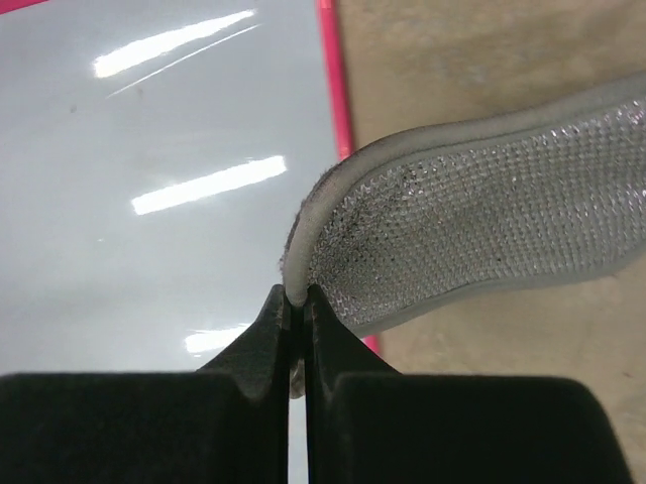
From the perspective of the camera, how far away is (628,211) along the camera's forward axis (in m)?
0.170

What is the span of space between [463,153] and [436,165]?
0.039 ft

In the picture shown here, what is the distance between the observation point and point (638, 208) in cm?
16.9

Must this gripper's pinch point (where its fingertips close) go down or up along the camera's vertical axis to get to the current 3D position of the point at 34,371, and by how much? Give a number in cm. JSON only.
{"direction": "down", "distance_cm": 5.0}

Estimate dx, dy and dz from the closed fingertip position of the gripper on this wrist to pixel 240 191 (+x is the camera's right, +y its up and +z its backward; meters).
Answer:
(-0.029, 0.051, -0.051)

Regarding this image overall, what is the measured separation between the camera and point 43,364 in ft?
0.817

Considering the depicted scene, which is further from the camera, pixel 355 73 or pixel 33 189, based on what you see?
pixel 33 189

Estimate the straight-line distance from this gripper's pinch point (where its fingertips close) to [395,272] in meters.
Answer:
0.041

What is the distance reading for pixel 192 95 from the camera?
0.625ft

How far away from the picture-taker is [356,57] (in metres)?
0.175

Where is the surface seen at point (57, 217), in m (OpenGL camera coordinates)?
(-0.138, 0.013, -0.220)

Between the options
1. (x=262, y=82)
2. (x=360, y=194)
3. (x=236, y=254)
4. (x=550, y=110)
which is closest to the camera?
(x=360, y=194)

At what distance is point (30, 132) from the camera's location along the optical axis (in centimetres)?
21.0

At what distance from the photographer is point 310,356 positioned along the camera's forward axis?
8.6 cm

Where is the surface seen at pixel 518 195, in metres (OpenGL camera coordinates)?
(0.072, 0.017, -0.166)

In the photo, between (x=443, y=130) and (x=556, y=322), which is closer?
(x=443, y=130)

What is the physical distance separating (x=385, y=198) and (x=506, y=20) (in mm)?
82

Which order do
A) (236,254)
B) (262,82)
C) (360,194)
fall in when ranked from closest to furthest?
(360,194) < (262,82) < (236,254)

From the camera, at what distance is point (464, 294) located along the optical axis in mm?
177

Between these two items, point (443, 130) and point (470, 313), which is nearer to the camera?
point (443, 130)

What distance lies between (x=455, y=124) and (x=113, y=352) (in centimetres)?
20.9

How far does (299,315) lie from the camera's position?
0.377 feet

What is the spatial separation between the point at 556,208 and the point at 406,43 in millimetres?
85

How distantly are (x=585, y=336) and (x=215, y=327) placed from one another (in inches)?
6.66

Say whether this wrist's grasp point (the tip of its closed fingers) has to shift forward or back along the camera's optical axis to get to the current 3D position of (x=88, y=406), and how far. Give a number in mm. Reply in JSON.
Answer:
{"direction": "back", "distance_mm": 117}

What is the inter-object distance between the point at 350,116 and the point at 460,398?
162 mm

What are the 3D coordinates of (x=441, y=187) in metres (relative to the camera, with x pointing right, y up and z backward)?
(0.042, 0.019, -0.157)
